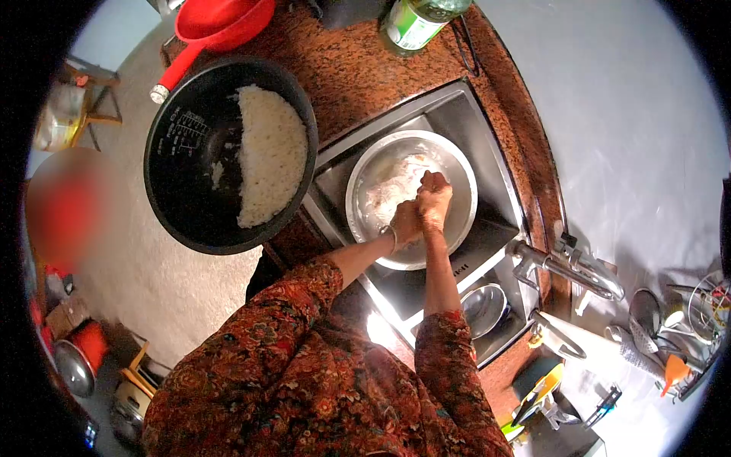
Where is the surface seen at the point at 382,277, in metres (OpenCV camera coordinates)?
(0.006, 0.137, 0.695)

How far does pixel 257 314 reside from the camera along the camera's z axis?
0.696 feet

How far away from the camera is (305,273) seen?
11.60 inches

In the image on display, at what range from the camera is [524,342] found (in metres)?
0.67

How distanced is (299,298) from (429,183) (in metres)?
0.31

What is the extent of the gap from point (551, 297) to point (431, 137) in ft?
2.15

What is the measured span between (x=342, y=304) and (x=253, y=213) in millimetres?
252

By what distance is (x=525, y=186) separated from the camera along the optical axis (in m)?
0.49

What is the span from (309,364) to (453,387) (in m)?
0.19

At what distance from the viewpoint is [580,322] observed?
21.94 inches

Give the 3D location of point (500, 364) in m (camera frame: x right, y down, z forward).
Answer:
(0.435, 0.488, 0.674)

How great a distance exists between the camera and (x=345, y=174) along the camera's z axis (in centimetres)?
59.7

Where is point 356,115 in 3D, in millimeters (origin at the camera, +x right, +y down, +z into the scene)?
(-41, -200, 369)

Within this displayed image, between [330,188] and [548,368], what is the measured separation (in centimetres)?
114.7

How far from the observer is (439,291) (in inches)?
14.67

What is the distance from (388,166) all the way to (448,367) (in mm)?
491

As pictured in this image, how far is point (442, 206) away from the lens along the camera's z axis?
0.42 metres

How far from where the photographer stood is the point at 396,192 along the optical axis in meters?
0.62
